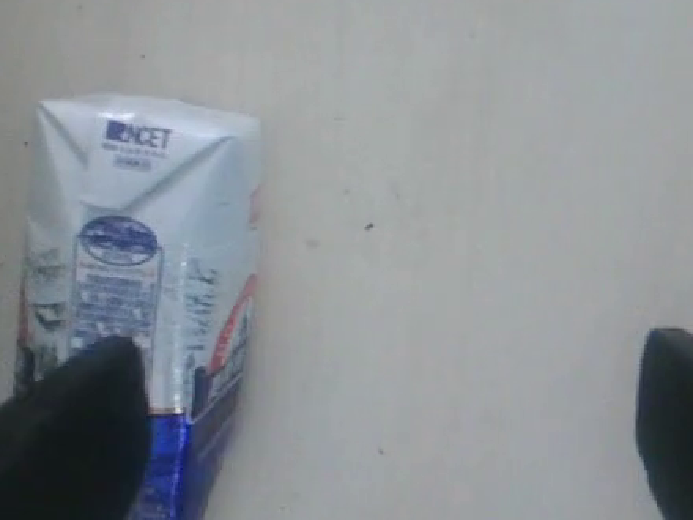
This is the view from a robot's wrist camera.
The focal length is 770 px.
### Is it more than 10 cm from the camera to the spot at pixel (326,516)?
yes

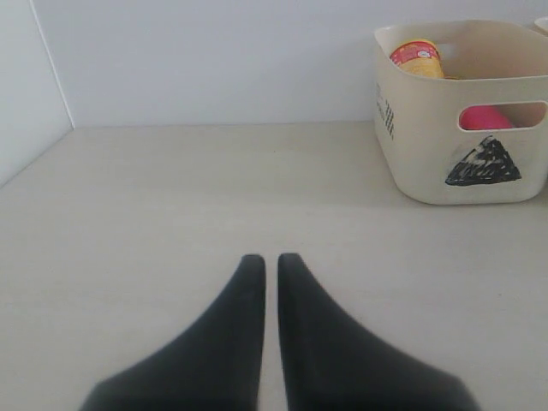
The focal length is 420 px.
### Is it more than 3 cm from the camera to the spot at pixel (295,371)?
yes

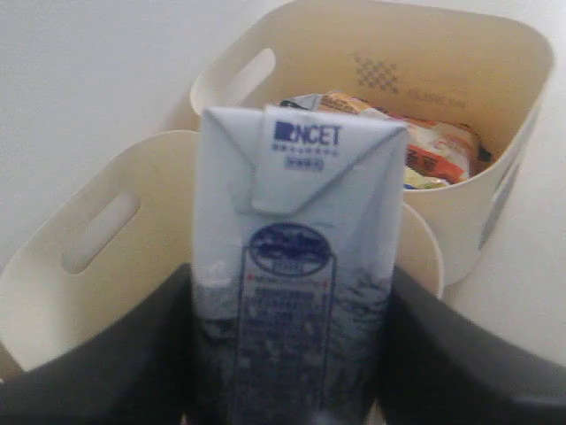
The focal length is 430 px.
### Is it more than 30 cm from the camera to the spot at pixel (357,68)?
yes

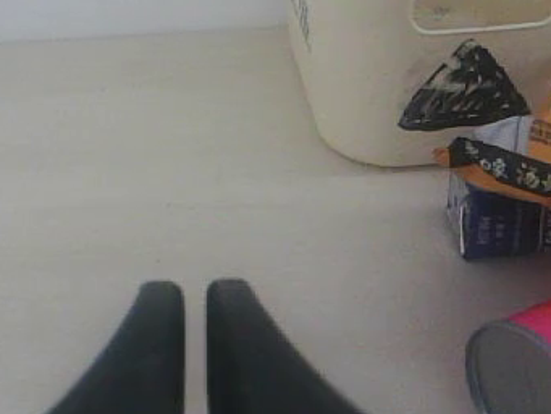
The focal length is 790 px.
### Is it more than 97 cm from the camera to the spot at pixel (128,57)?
no

